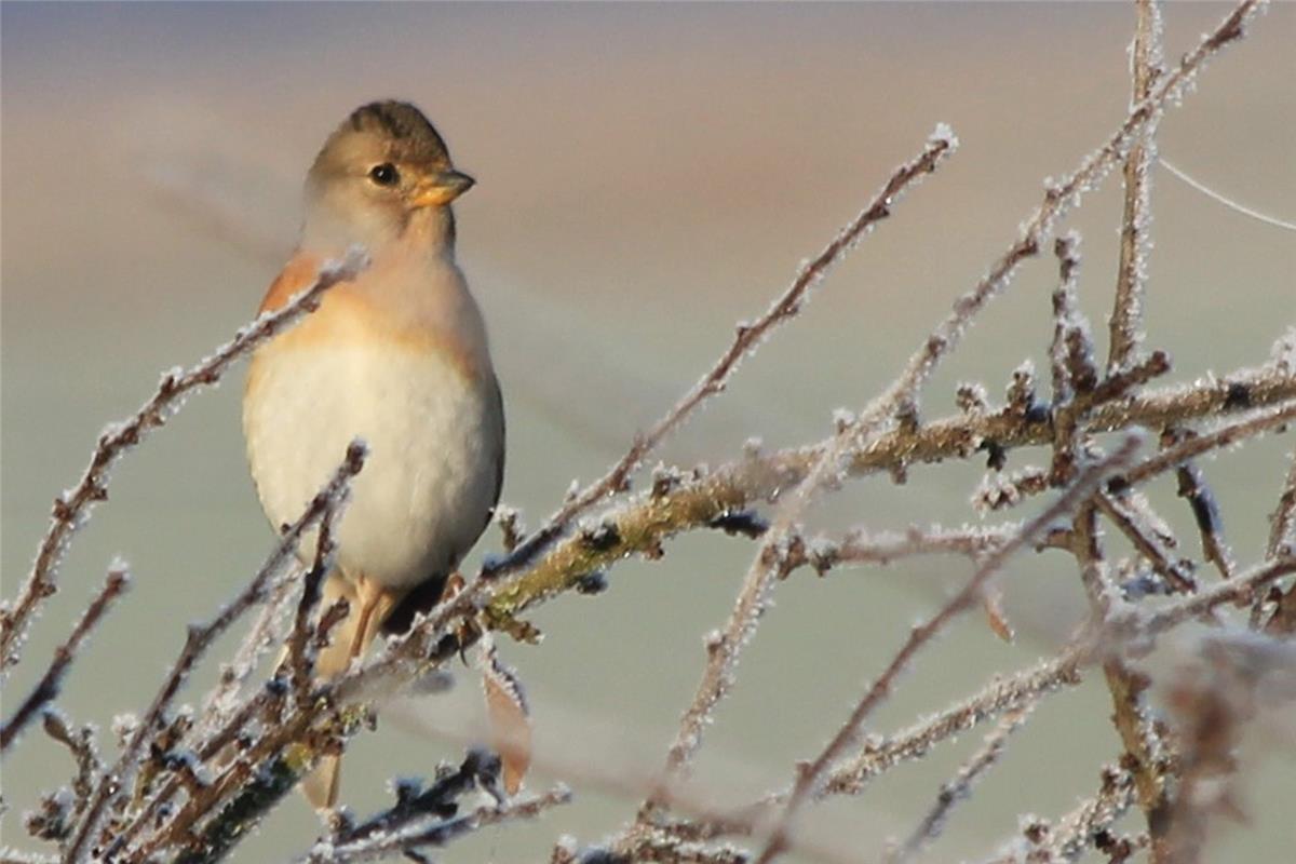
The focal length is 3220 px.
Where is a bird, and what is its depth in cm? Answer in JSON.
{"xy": [377, 385], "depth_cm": 63.8}
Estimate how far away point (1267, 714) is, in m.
0.35
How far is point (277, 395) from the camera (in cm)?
64.5
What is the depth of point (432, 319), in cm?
65.5
